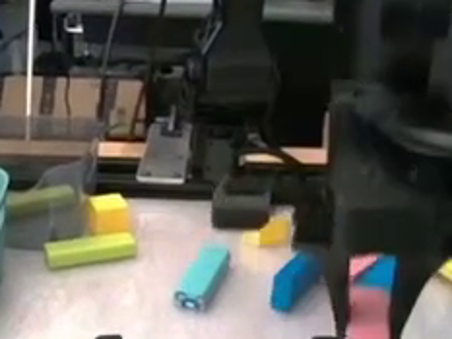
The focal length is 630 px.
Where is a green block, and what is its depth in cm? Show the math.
Pixel: (103, 248)
Opposite edges: (47, 256), (134, 244)
Apparent size = √((134 − 47)² + (256 − 244)²) = 88 px
Actual size ≈ 7.2 cm
Distance from the camera = focal length × actual size ÷ apparent size = 630 × 7.2 ÷ 88 = 51.5 cm
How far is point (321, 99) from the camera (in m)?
0.924
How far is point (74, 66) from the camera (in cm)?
102.8
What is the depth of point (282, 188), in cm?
35.8
